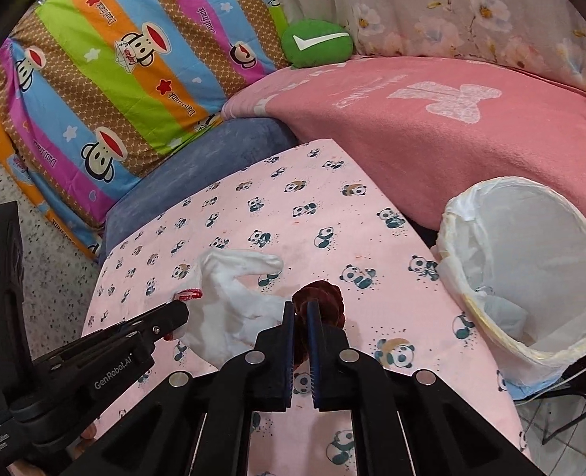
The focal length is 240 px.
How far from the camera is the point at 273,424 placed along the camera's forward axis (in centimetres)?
16.7

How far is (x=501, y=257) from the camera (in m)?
0.297

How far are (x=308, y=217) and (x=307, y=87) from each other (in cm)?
56.8

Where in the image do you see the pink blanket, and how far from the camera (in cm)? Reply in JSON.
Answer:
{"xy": [419, 143], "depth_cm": 36.3}

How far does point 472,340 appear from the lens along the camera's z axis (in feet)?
0.493

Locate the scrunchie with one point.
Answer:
(324,298)

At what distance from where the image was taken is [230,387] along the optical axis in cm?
6.1

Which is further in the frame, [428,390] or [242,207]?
[242,207]

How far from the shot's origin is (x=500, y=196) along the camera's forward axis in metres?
0.237

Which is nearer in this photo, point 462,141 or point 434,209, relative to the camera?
point 462,141

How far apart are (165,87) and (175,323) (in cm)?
98.2

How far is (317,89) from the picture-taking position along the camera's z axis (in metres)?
0.622

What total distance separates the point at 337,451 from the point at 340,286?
0.157 meters

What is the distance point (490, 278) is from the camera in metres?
0.336

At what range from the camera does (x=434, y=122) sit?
0.325 m

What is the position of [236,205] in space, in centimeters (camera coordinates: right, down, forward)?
(-9.7, -5.6, 41.0)

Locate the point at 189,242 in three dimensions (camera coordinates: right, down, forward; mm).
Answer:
(-176, 6, 391)

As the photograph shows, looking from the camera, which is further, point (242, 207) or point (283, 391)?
point (242, 207)

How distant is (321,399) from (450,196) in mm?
418
